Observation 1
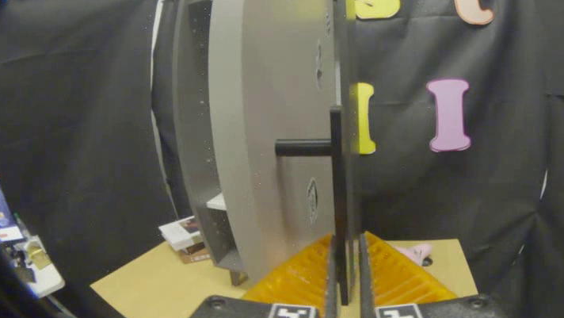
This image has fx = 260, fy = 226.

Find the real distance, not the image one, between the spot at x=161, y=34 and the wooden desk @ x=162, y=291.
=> Approx. 1336 millimetres.
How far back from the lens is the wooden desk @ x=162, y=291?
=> Approx. 658 millimetres.
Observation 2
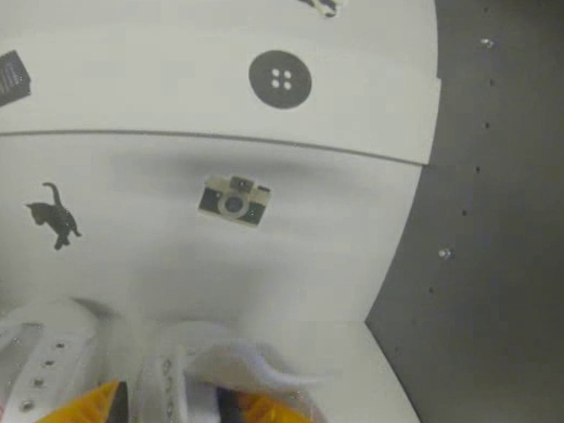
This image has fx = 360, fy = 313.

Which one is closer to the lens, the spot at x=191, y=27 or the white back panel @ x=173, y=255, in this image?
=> The spot at x=191, y=27.
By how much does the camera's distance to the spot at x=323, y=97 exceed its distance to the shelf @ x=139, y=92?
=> Approx. 29 millimetres.
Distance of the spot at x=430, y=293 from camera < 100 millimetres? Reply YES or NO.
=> NO.
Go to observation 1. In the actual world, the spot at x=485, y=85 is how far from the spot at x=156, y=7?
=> Approx. 1664 millimetres.
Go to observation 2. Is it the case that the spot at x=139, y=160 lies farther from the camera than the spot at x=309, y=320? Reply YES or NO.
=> NO.
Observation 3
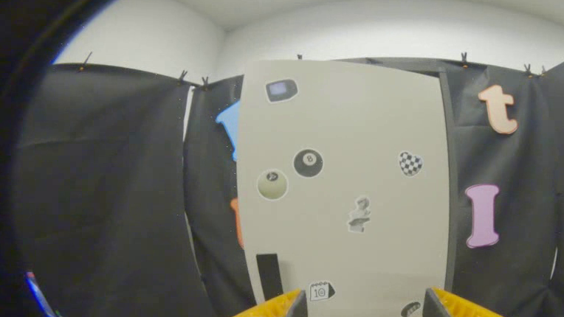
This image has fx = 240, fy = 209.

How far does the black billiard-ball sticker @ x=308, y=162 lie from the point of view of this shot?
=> Approx. 351 millimetres.
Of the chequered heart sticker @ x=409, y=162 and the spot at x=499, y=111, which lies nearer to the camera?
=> The chequered heart sticker @ x=409, y=162.
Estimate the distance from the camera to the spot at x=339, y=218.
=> Approx. 339 millimetres.
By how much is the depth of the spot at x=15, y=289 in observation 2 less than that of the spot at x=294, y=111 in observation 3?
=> 160 millimetres.
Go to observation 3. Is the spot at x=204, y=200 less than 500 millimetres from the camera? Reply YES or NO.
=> NO.
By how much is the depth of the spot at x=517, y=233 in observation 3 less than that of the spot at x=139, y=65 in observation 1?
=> 537 millimetres.
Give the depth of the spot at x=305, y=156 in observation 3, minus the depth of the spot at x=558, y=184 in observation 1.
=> -153 millimetres.
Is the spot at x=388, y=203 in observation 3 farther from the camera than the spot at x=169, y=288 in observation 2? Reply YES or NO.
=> YES.
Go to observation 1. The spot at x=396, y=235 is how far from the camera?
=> Approx. 957 millimetres.
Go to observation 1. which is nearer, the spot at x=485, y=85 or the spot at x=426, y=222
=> The spot at x=485, y=85.
